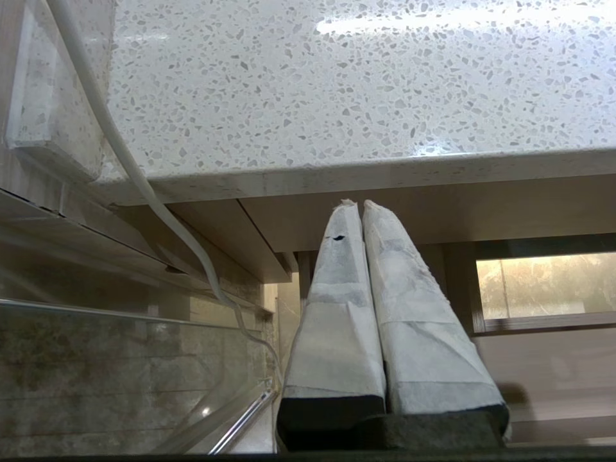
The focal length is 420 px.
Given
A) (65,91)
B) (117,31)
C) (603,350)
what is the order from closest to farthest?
(65,91) → (117,31) → (603,350)

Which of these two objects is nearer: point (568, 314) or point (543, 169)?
point (543, 169)

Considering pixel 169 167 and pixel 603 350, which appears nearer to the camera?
pixel 169 167

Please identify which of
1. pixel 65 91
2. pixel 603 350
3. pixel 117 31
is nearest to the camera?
pixel 65 91

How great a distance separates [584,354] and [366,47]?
0.76 meters

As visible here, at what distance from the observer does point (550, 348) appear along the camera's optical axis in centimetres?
72.5

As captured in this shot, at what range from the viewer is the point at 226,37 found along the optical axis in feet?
0.74

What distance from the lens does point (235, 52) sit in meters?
0.22

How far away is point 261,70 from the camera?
0.724ft

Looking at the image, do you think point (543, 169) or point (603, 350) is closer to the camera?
point (543, 169)

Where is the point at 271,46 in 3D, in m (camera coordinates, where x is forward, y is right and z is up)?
(0.225, -0.020, 0.100)

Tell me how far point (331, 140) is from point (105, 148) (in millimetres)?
118

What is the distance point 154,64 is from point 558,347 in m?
0.80

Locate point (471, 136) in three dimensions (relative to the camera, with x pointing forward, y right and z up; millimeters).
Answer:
(206, 83, 48)

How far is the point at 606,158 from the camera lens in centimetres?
20.9

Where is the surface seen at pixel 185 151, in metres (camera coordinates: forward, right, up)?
(0.212, -0.062, 0.040)

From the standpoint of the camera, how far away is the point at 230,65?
0.730 feet

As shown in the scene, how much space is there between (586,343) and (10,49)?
885 millimetres

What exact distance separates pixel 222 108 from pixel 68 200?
9.3cm

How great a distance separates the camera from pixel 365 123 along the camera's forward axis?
0.691ft

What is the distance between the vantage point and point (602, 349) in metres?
0.72

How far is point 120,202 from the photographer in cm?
23.8

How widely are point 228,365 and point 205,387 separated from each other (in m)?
0.10
